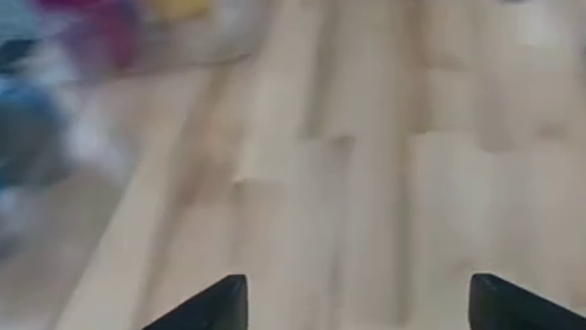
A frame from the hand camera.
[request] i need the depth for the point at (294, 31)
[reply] 51.4 centimeters
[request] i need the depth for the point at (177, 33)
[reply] 53.8 centimeters
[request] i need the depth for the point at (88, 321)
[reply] 34.4 centimeters
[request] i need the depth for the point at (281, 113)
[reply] 44.1 centimeters
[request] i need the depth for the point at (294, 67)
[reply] 47.7 centimeters
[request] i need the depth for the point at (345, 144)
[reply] 40.2 centimeters
